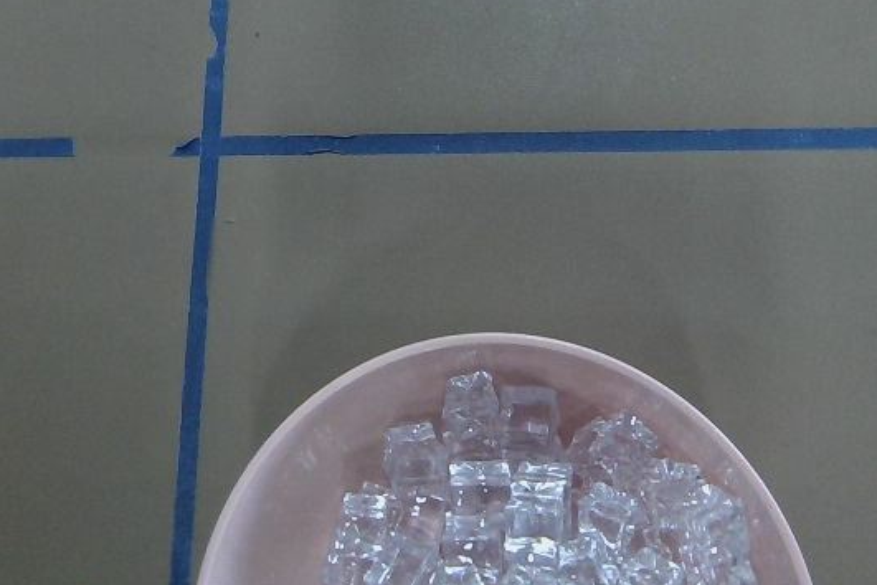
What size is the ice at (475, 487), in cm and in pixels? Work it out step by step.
Actual size ≈ 2.4 cm
Edge pixels: (450, 487), (509, 487)
Size in the image = 509 − 450 = 59 px
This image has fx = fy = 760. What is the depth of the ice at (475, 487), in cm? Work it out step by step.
Depth = focal length × actual size ÷ size in the image = 760 × 2.4 ÷ 59 = 30.9 cm
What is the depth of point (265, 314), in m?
0.368
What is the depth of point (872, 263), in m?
0.345
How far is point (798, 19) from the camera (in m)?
0.366
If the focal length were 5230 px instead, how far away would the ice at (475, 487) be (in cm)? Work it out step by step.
Depth = focal length × actual size ÷ size in the image = 5230 × 2.4 ÷ 59 = 212.7 cm
